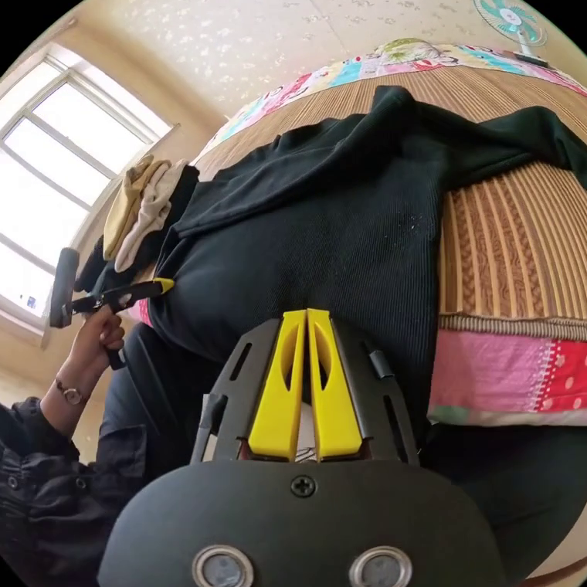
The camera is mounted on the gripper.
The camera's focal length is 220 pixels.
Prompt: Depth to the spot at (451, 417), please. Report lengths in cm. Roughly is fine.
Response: 14

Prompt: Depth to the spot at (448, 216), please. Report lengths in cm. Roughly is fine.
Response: 18

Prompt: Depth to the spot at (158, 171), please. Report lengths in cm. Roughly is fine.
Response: 61

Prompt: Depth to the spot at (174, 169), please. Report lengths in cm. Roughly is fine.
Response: 63

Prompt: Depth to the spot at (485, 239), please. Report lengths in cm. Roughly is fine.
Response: 15

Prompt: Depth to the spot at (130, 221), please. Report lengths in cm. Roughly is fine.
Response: 55

